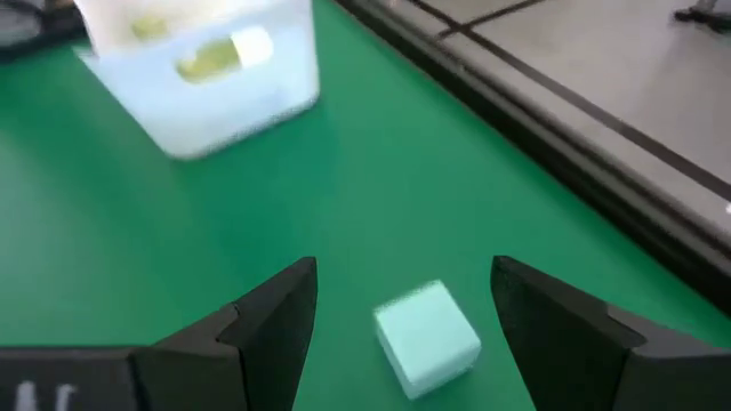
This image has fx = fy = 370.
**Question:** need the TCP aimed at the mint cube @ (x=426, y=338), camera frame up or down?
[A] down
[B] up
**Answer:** A

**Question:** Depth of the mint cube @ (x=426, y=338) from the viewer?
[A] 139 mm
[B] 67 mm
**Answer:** A

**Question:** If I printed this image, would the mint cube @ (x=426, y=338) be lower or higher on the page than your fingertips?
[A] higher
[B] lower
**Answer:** B

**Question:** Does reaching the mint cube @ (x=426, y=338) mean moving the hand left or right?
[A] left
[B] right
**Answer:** B

